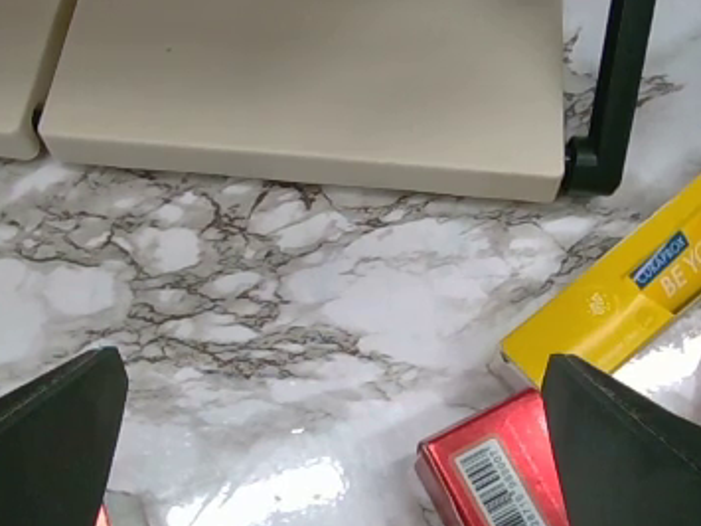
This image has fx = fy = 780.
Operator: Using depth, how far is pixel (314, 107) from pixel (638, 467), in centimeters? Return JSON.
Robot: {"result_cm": 26.7}
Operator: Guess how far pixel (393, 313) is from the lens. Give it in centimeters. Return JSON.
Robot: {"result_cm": 33.8}
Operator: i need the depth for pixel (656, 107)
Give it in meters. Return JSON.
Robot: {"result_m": 0.376}
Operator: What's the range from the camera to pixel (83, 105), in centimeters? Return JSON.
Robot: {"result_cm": 34.3}
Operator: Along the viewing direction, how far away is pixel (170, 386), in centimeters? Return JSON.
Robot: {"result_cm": 32.6}
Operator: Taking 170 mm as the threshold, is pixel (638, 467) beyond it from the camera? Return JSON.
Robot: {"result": false}
